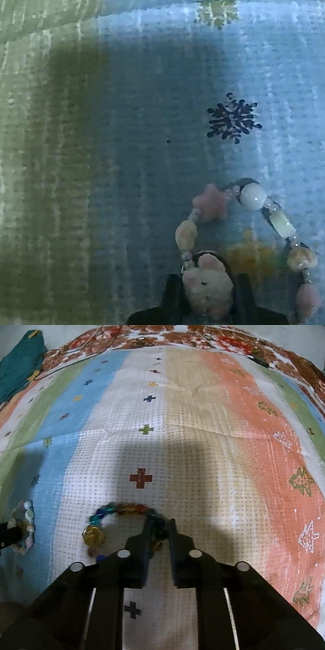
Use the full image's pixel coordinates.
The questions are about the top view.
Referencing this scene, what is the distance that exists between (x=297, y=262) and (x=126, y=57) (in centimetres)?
11.4

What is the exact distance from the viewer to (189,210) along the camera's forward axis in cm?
12.5

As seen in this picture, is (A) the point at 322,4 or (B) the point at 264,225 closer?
(B) the point at 264,225

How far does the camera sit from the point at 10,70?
154 mm

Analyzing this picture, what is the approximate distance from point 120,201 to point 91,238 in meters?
0.018

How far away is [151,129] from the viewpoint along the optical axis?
137 mm

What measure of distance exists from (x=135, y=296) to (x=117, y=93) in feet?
0.275

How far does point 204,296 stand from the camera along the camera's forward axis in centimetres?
10.7

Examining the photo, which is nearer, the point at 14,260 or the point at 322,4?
the point at 14,260

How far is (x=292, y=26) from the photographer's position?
0.147 meters

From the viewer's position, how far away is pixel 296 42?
0.144 metres

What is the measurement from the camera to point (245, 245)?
11.8 centimetres

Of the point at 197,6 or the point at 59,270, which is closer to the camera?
the point at 59,270

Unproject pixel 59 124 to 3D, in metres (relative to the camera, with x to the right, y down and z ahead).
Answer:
(-0.045, -0.017, 0.141)

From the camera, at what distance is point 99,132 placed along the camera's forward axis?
13.9 centimetres

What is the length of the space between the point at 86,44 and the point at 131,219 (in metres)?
0.088

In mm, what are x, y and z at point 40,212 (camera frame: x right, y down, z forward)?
(-49, 19, 128)
